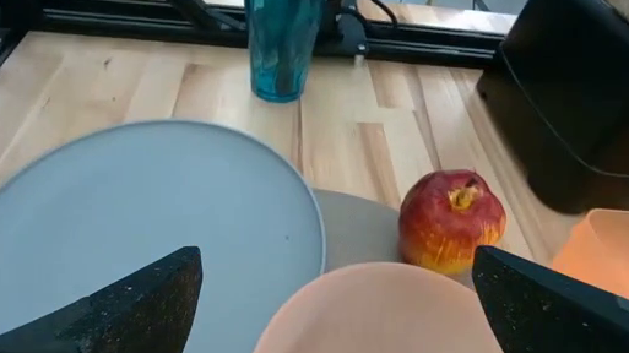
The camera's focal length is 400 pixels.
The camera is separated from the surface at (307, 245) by 12.7 inches.
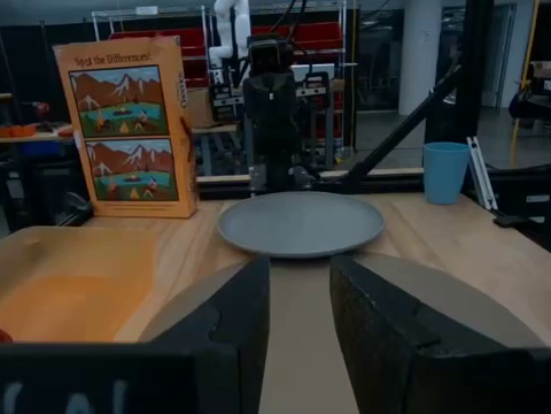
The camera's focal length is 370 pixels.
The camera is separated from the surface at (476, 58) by 26.4 inches.
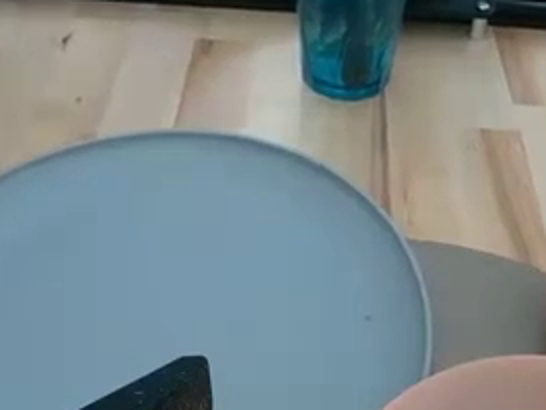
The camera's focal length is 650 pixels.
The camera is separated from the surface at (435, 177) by 15.9 inches.
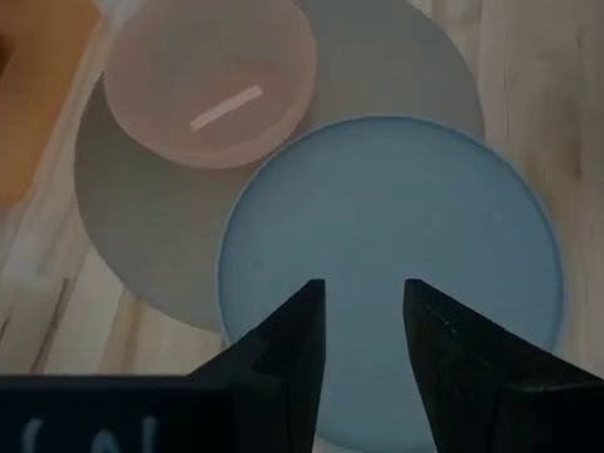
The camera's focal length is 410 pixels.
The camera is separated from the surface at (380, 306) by 12.4 inches.
